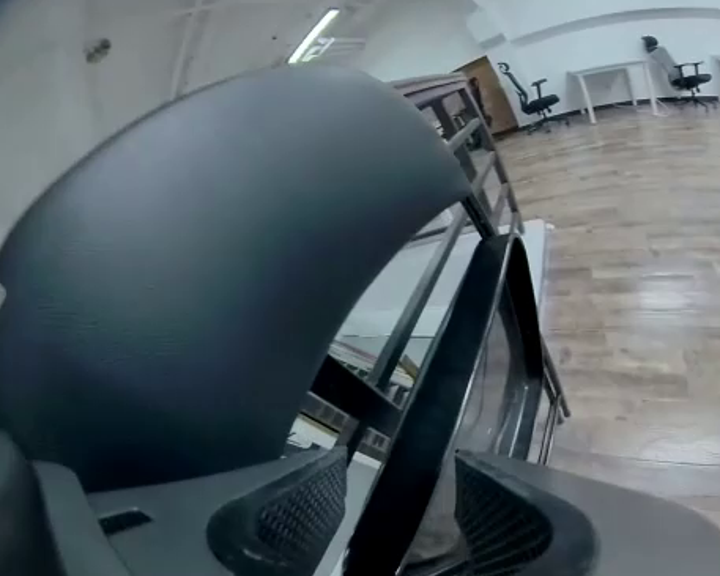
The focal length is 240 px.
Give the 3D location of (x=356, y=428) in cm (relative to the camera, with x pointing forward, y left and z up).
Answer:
(35.5, 1.1, -23.4)

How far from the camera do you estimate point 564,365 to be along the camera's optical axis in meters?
0.66

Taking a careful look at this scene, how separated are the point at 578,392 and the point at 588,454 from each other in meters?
0.22

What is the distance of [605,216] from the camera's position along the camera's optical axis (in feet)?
3.29

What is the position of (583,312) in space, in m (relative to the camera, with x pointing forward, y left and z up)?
(0.748, -0.939, -0.063)

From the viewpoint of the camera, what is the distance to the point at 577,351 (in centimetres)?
65.9

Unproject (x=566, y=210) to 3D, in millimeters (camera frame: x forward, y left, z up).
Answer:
(1265, -1360, 600)

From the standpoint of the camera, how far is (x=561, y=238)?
1131 mm

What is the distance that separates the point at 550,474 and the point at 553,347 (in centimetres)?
98.2

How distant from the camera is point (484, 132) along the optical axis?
96.7 centimetres

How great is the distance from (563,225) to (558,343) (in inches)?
35.83

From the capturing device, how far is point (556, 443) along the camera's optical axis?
493 mm

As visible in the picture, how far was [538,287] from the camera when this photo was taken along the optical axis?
0.93 meters

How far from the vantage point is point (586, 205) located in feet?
3.83

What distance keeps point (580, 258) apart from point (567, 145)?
85.96 inches

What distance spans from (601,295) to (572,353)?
340 millimetres

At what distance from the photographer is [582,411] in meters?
0.51
